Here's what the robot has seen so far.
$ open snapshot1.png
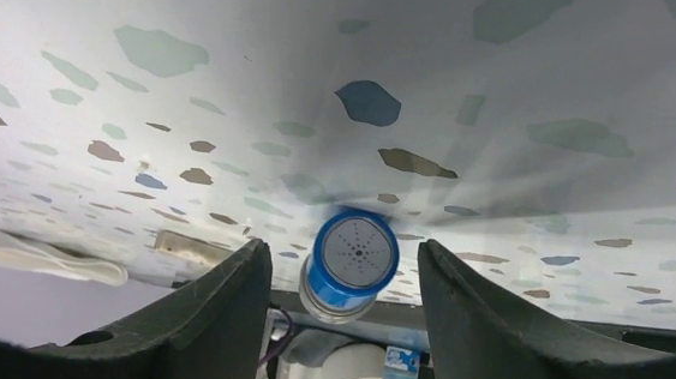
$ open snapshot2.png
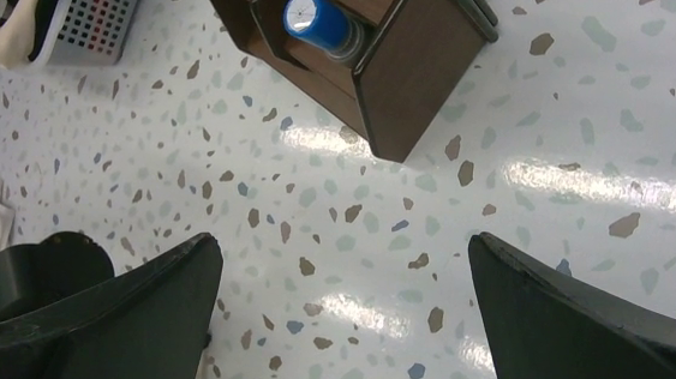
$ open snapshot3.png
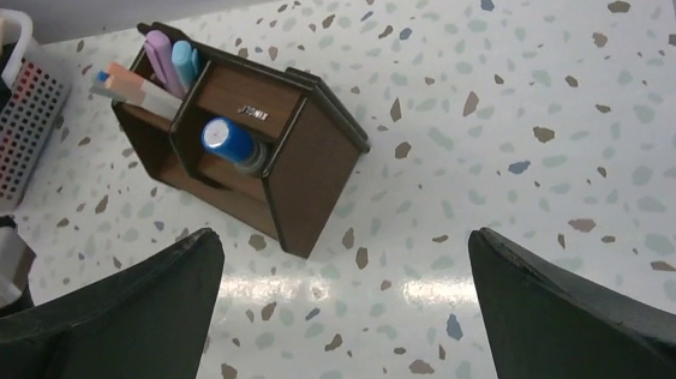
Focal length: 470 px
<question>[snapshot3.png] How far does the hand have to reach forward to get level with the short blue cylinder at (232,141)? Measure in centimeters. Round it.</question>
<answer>17 cm</answer>
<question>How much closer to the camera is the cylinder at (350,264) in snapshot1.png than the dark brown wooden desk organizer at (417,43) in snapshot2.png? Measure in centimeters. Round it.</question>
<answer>15 cm</answer>
